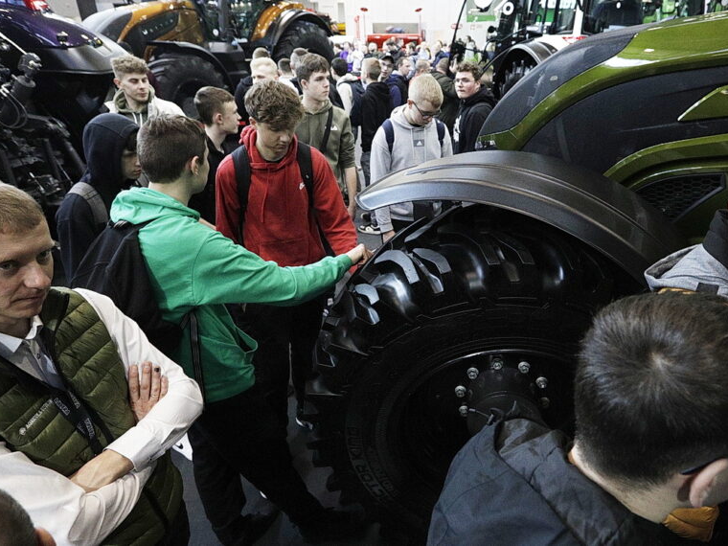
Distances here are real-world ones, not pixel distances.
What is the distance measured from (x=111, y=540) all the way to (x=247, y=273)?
838 millimetres

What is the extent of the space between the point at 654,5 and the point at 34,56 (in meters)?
4.82

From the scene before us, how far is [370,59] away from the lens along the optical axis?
25.1ft

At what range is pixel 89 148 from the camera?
2.68 metres

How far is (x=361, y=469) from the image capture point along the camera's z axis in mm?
2012

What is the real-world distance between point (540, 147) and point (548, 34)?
13.4ft

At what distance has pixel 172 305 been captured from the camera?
1.99 metres

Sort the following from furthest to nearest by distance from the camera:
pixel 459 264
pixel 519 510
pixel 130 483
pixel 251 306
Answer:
pixel 251 306, pixel 459 264, pixel 130 483, pixel 519 510

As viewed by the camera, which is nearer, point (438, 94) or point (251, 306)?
point (251, 306)

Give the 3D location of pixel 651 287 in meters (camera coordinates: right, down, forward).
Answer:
(0.74, 0.04, 1.41)

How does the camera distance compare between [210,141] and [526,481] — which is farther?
[210,141]

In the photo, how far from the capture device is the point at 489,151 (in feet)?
6.61

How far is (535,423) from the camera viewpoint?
1134 mm

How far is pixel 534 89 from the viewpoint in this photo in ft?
7.70

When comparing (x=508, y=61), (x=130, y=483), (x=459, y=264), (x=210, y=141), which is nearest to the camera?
(x=130, y=483)

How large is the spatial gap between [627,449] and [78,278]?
183cm

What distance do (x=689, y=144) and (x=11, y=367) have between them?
6.82 ft

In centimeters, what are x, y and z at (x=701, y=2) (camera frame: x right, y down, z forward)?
(244, -196, 395)

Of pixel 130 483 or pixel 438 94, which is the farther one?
pixel 438 94

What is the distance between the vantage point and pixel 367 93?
23.2 feet

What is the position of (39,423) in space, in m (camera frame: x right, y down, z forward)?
(-0.72, 0.34, 1.41)

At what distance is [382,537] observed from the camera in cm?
233

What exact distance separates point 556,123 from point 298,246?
1.39 metres
